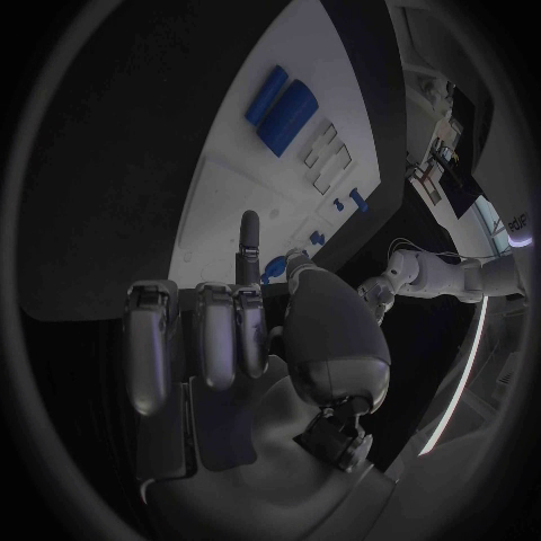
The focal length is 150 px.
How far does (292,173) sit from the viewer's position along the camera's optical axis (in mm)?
196

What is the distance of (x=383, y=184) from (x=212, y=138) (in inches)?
17.50

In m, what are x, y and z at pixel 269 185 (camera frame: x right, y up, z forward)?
(0.004, 0.094, 0.196)

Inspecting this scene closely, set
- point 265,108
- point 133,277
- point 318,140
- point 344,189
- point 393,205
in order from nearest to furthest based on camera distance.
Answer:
point 265,108 → point 318,140 → point 133,277 → point 344,189 → point 393,205

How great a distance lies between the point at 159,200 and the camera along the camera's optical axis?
139mm

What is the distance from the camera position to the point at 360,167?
238 millimetres

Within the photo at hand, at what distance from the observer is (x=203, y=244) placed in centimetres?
20.0

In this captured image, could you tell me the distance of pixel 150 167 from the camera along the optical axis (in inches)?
4.34

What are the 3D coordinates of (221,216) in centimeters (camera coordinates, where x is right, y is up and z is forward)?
(-5.8, 5.4, 18.4)

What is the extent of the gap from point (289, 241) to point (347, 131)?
20.4 centimetres

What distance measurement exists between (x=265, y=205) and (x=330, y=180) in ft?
0.37

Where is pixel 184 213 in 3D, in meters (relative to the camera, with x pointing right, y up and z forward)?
(-0.103, 0.056, 0.167)

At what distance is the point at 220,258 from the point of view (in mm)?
261

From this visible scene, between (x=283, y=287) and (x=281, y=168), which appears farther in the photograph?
(x=283, y=287)

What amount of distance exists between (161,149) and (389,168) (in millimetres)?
467

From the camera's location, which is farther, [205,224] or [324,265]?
[324,265]

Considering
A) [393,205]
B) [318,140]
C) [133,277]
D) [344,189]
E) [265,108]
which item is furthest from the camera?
[393,205]

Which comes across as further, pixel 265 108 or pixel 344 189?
pixel 344 189

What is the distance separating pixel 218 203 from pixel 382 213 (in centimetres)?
61.5

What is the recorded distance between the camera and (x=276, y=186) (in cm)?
20.3

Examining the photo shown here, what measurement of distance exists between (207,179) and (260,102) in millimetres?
81

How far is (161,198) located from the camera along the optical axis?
14.0 centimetres

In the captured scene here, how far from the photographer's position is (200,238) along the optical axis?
190mm
